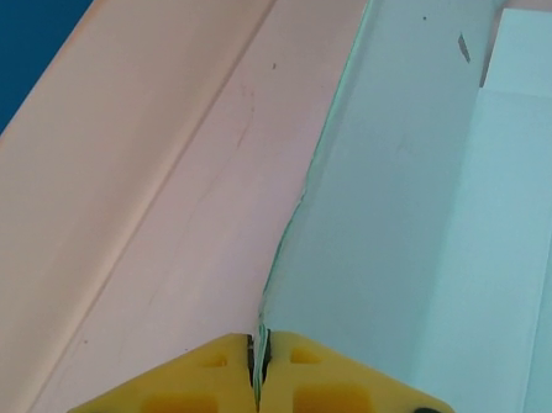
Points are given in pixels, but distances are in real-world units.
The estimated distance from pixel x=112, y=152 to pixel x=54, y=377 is 19.2 cm.
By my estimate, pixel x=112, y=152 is 42.1 cm from the camera.
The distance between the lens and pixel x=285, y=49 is 40.2 cm.
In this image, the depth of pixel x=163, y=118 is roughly 44.4 cm.
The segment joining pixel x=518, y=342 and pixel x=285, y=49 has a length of 29.3 cm.
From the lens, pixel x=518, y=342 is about 18.8 cm away.
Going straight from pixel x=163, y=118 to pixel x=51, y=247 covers 15.0 cm.
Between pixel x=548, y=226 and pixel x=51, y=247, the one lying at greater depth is pixel x=51, y=247.
